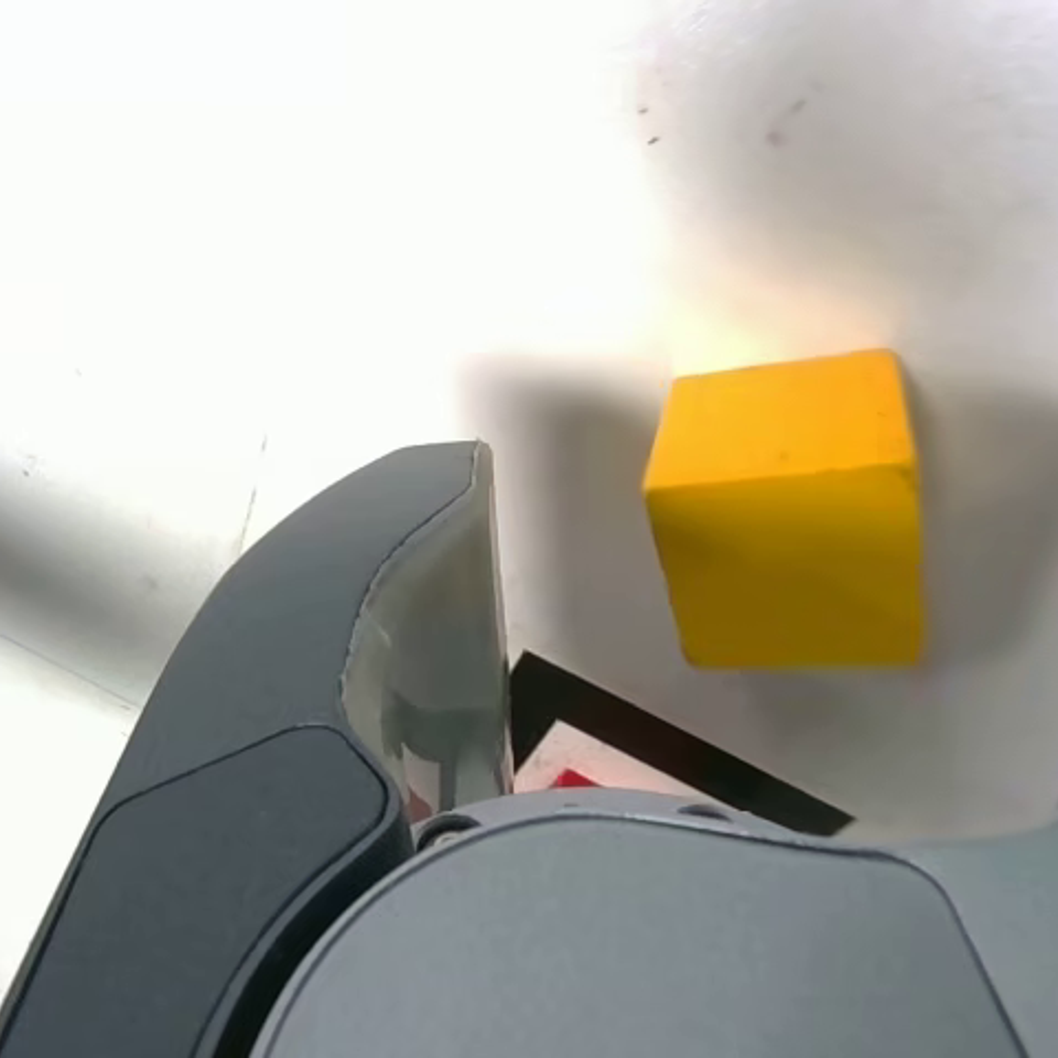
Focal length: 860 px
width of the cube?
The cube measures 4.0 cm across.

